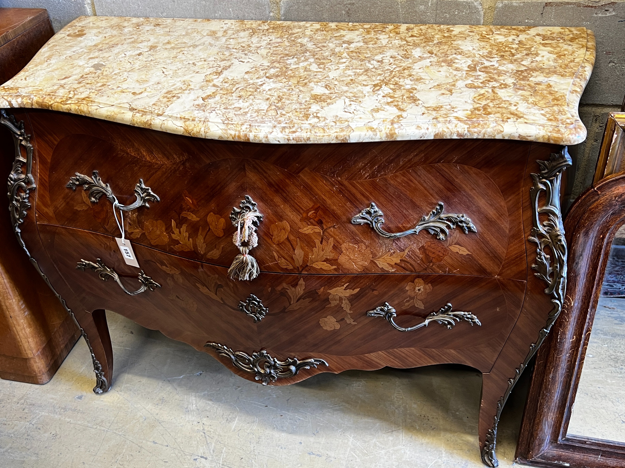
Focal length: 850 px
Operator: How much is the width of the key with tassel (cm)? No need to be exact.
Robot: 4 cm
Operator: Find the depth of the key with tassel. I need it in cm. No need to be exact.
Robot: 160 cm
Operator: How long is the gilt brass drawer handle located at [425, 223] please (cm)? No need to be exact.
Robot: 23 cm
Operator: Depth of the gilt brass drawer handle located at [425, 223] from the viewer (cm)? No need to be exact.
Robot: 157 cm
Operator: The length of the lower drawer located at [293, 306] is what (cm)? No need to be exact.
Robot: 92 cm
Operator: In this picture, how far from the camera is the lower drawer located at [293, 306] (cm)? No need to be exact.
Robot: 173 cm
